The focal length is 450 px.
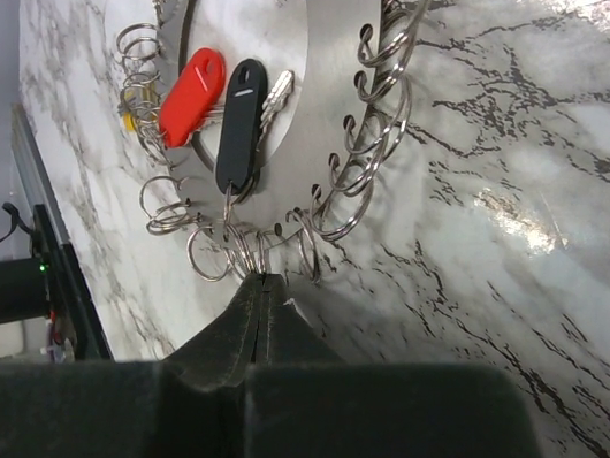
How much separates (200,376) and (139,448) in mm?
38

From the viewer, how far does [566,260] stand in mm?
88

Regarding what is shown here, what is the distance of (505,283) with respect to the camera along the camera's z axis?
0.320 ft

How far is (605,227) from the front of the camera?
0.271 ft

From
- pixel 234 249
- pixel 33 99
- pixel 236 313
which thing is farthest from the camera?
pixel 33 99

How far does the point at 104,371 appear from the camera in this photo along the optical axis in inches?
1.32

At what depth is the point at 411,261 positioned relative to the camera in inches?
4.55

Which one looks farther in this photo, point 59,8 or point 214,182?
point 59,8

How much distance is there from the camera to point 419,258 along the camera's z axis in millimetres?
114

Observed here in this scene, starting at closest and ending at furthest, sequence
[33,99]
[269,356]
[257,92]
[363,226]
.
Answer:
[269,356] → [363,226] → [257,92] → [33,99]

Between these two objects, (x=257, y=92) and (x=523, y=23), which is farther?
(x=257, y=92)

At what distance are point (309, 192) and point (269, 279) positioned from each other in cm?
2.9

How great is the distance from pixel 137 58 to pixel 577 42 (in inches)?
8.17

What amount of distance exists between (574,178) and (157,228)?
200 millimetres

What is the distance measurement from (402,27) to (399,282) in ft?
0.21

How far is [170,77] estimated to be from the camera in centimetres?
20.1

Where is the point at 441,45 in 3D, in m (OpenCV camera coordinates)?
(0.031, -0.042, 0.103)

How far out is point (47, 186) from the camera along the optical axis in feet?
1.56

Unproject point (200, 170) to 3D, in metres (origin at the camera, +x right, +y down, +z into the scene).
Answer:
(-0.044, -0.024, 0.187)

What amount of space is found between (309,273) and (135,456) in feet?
0.38

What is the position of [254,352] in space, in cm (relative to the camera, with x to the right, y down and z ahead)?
(-0.9, 2.3, 8.5)

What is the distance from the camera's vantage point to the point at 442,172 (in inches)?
4.19

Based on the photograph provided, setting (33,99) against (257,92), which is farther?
(33,99)
